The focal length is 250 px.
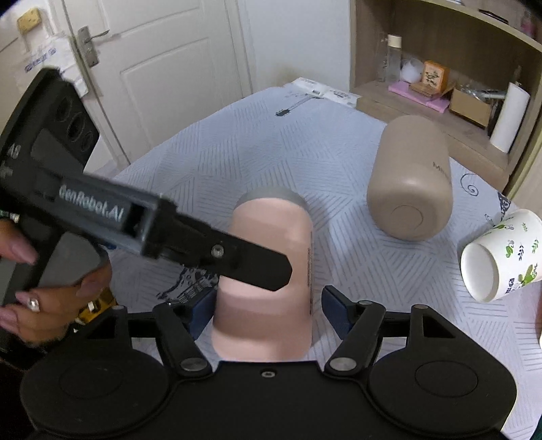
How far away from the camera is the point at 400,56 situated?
517 mm

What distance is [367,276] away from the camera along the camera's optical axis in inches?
7.28

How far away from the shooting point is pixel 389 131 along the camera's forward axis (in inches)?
7.96

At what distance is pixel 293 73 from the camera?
1085 millimetres

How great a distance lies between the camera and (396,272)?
183mm

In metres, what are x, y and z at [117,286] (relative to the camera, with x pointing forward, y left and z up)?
(0.199, 0.142, -0.049)

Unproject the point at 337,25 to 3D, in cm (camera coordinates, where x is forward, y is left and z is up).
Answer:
(72.7, -26.8, 83.9)

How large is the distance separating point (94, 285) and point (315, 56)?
119.8cm

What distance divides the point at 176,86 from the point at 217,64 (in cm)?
26.0

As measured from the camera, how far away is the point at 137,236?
6.1cm

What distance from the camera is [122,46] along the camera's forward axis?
2.298 feet

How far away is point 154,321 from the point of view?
0.08 m

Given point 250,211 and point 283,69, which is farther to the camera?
point 283,69

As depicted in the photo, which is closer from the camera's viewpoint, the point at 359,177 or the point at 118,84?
the point at 359,177

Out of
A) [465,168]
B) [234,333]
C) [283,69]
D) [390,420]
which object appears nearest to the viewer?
[390,420]

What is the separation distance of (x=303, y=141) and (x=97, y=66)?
103.7cm

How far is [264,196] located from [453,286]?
172 mm

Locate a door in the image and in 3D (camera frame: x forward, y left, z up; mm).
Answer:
(162,68), at (903, 502, 772)
